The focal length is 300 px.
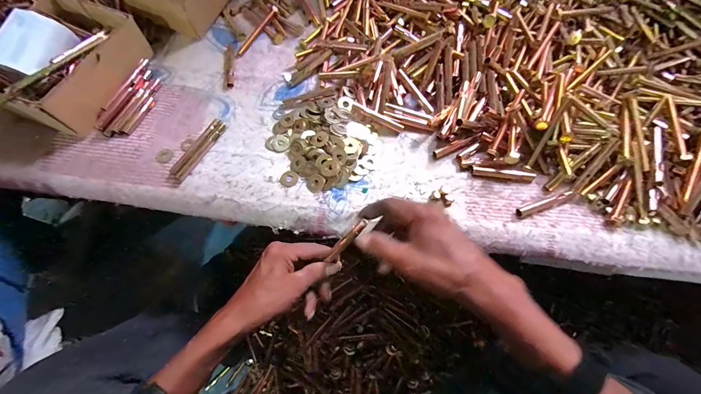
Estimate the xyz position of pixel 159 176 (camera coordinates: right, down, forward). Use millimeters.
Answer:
(-268, -29, 418)

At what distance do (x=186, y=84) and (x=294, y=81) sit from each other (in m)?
0.170

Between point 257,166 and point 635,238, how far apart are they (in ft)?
1.685

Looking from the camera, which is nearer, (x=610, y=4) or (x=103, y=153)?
(x=103, y=153)

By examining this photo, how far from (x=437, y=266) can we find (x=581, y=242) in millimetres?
250

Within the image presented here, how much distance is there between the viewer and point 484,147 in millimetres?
440

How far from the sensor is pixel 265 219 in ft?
1.346

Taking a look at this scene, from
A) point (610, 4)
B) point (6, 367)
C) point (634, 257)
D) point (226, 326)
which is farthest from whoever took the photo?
point (610, 4)

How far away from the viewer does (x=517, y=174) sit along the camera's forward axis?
0.420 metres

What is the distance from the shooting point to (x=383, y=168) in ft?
1.417

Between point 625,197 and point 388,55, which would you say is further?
point 388,55

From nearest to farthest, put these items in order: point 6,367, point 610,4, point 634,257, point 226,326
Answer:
point 226,326 → point 634,257 → point 6,367 → point 610,4

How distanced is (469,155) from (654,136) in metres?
0.232

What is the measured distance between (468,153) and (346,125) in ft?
0.602

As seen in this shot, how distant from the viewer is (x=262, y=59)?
50.1cm

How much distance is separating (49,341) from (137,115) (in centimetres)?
41.2

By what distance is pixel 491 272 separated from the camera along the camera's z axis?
0.870 feet

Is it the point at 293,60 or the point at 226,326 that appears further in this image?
the point at 293,60

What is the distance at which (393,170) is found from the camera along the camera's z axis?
432 millimetres

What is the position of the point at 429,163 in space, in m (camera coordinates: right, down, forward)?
(0.117, -0.049, 0.437)

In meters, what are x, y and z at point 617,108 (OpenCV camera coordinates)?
(0.364, -0.121, 0.406)

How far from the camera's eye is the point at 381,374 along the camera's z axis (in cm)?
60.5

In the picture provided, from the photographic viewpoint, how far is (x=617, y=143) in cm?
38.8
